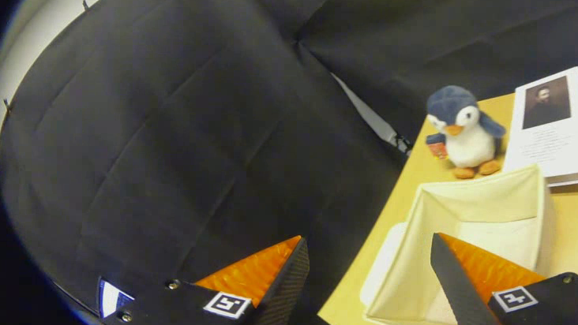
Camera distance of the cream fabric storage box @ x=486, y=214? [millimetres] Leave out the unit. 329
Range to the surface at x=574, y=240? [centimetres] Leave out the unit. 18
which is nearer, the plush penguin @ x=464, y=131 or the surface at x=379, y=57 plush penguin @ x=464, y=131
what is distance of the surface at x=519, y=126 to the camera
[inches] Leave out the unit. 13
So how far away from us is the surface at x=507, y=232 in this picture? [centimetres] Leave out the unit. 30
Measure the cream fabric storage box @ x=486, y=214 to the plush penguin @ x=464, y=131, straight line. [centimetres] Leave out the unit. 18
